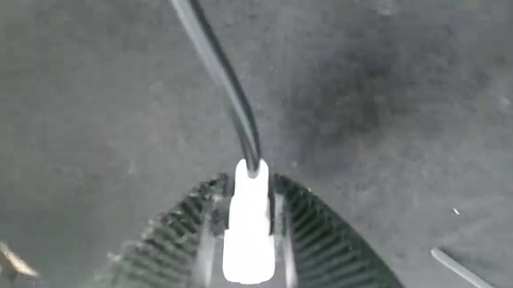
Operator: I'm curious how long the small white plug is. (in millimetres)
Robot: 32
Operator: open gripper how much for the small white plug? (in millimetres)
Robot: 13
